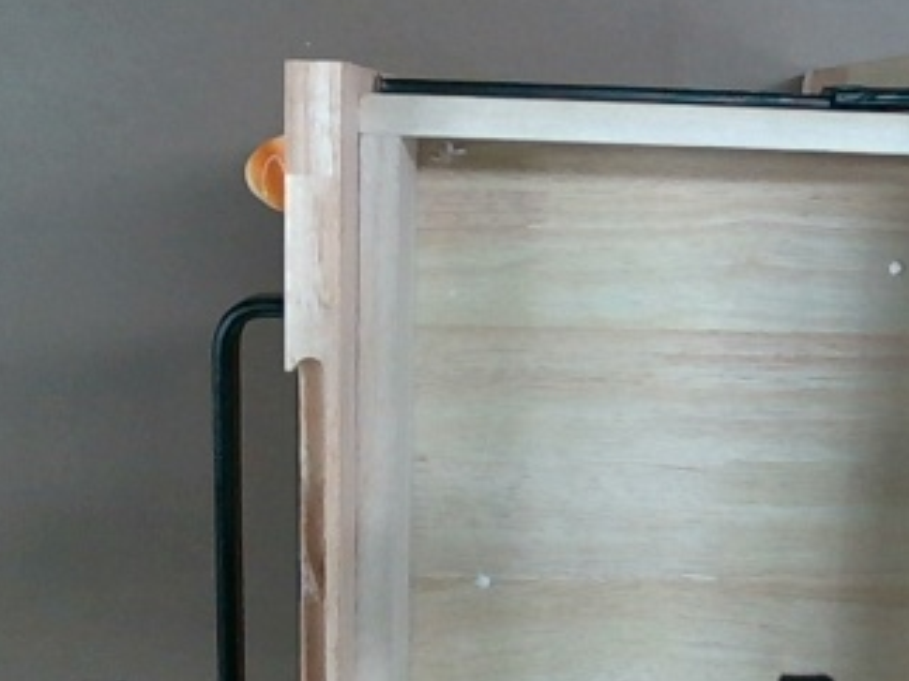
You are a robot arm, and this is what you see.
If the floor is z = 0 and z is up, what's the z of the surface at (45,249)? approximately 0.0 cm
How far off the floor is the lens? approximately 62.9 cm
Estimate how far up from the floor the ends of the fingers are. approximately 47.6 cm
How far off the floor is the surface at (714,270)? approximately 20.9 cm
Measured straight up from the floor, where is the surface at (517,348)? approximately 20.8 cm
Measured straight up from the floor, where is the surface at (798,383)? approximately 20.8 cm
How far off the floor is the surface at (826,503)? approximately 20.7 cm
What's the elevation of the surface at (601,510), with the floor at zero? approximately 20.7 cm
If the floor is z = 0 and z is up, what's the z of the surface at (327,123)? approximately 30.8 cm
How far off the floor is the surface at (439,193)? approximately 21.0 cm
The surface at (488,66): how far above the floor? approximately 0.0 cm
